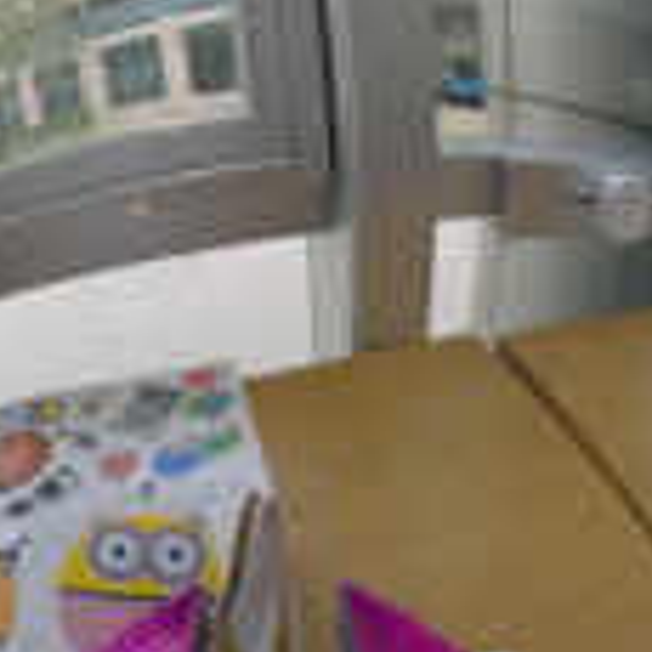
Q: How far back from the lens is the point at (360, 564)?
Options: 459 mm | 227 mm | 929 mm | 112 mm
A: 227 mm
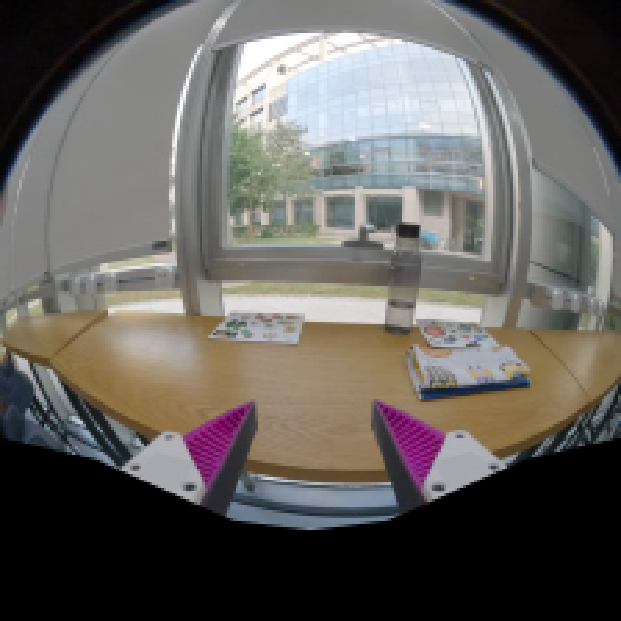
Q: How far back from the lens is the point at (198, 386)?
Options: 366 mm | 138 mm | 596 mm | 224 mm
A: 366 mm
